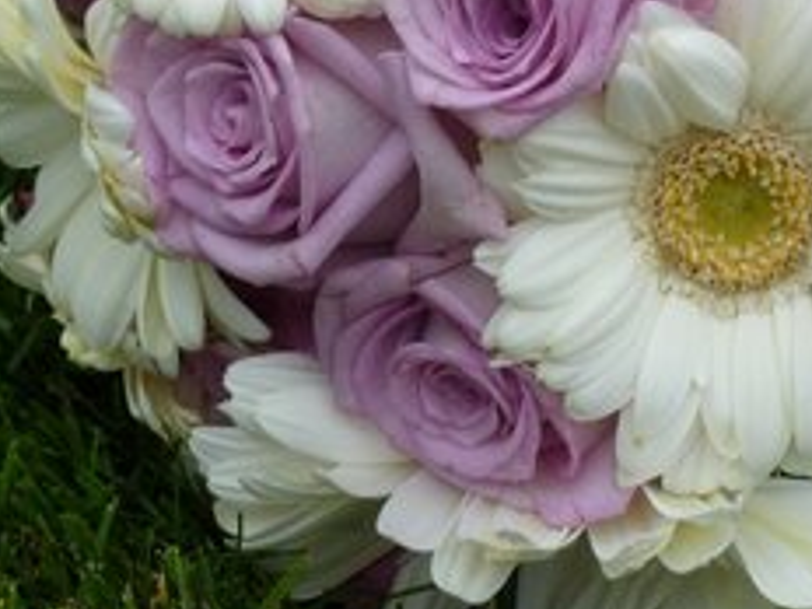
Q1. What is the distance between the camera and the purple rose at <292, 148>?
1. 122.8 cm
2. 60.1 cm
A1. 2

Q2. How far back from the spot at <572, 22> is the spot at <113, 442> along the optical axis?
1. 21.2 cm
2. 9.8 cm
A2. 2

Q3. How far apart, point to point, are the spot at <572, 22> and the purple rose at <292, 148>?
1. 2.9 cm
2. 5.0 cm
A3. 2

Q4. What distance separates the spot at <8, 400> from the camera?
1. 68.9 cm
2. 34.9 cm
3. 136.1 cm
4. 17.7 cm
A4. 1

